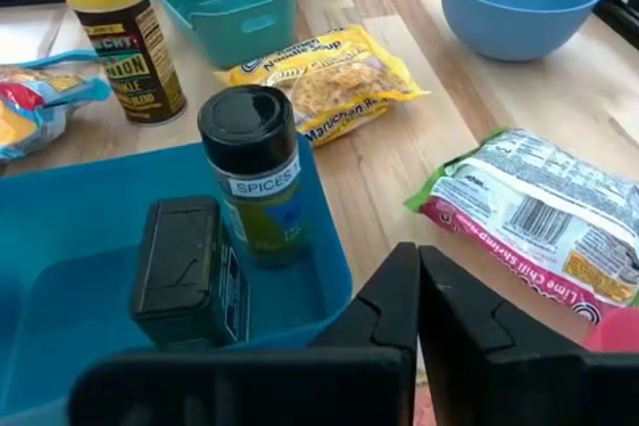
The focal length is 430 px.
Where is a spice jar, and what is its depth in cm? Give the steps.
Position in the image: (247, 120)
Opposite edges: (218, 180), (299, 168)
Span in the image = √((299 - 218)² + (180 - 168)²) = 82 px
Physical span ≈ 4.0 cm
Distance from the camera = focal length × physical span / span in the image = 430 × 4.0 / 82 = 21.0 cm
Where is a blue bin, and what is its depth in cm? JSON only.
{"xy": [49, 224], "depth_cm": 24.8}
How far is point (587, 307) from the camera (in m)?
0.232
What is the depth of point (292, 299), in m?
0.256
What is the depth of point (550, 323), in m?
0.253
